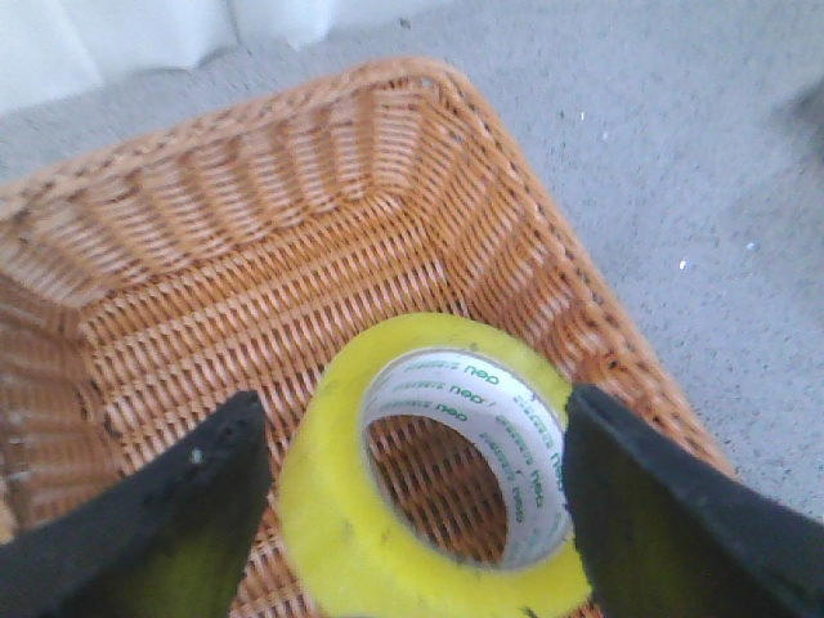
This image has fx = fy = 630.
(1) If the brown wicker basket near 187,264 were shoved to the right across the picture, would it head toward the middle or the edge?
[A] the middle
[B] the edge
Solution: A
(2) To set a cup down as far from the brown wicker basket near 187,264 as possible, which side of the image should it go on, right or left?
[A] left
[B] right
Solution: B
